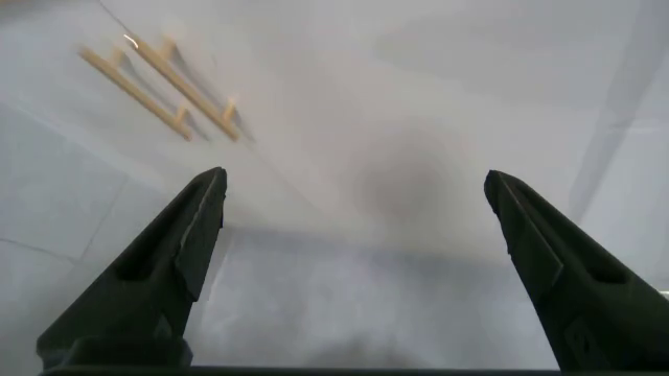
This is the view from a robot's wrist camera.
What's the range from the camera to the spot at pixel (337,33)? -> ~27.0 centimeters
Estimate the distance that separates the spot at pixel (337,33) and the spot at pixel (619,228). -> ~41.7 centimeters
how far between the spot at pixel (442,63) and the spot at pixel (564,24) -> ~8.1 centimeters
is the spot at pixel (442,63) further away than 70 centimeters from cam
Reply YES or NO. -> NO
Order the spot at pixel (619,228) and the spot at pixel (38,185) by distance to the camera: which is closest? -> the spot at pixel (619,228)
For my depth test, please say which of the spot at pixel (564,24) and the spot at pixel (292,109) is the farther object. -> the spot at pixel (292,109)
